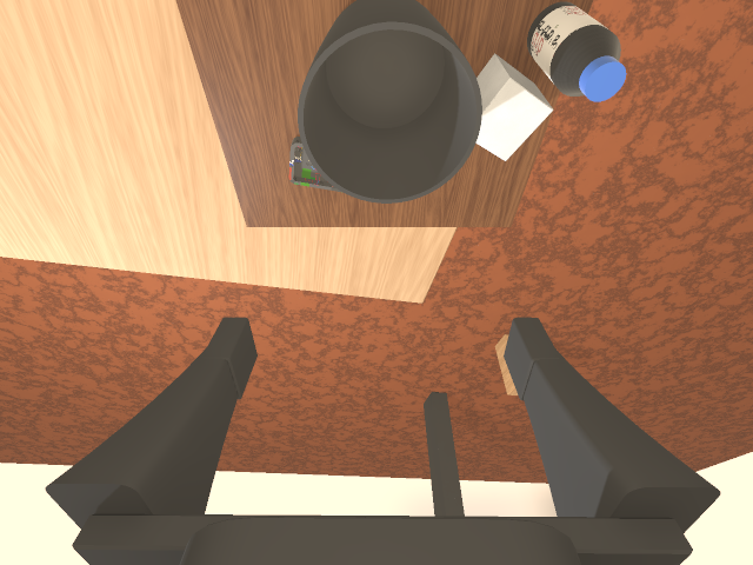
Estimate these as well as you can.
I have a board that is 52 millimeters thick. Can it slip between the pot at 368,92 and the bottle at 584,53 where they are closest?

yes

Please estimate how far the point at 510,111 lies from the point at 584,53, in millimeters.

approximately 79 millimeters

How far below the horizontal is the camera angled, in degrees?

approximately 42 degrees

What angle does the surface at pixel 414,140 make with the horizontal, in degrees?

approximately 85 degrees

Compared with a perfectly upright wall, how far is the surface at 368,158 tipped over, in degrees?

approximately 4 degrees

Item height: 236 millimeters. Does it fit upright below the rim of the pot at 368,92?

no

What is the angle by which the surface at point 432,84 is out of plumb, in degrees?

approximately 89 degrees

